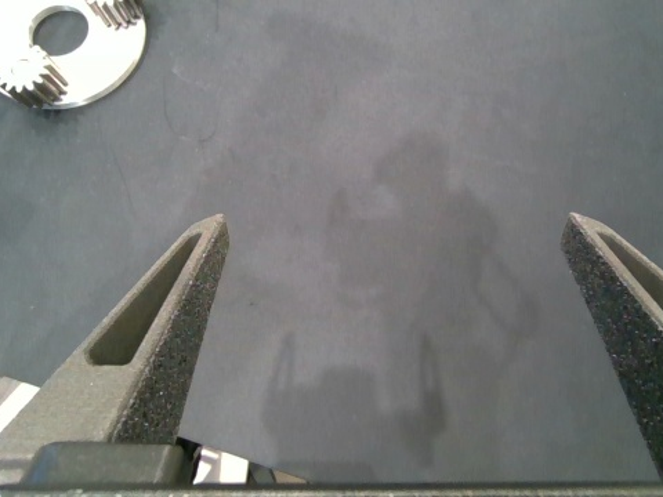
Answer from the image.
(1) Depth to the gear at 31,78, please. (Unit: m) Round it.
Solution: About 0.35m.
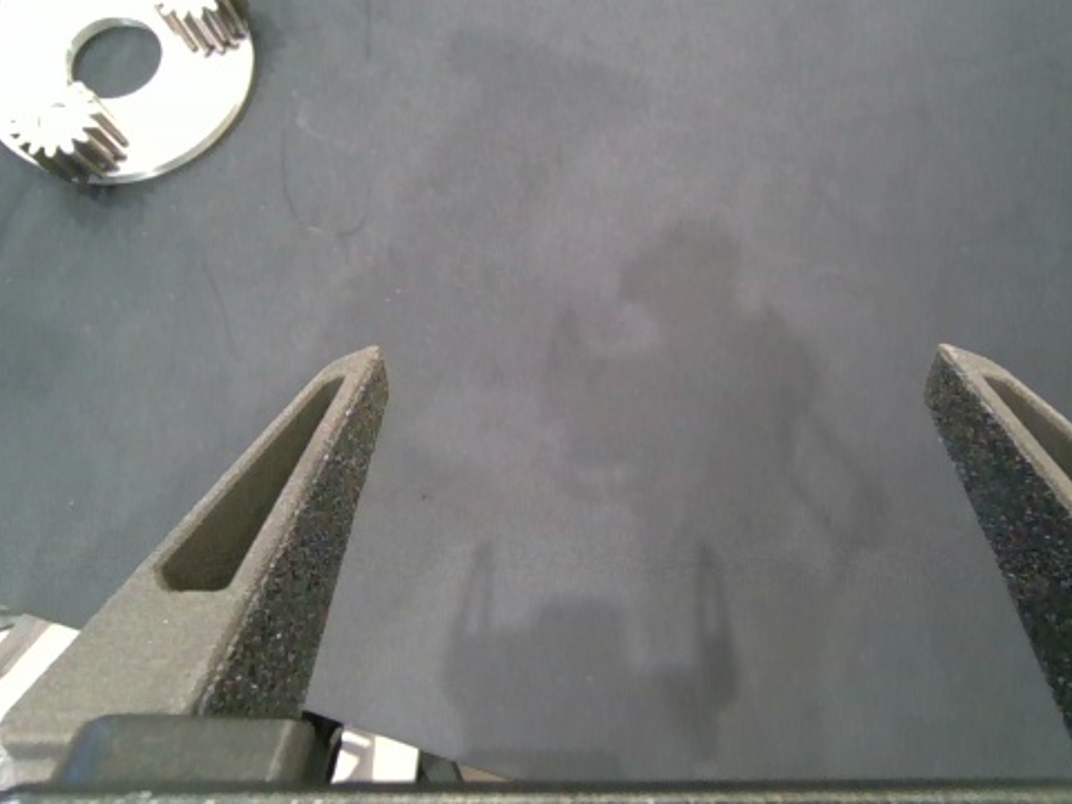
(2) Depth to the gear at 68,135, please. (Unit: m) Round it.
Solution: About 0.35m.
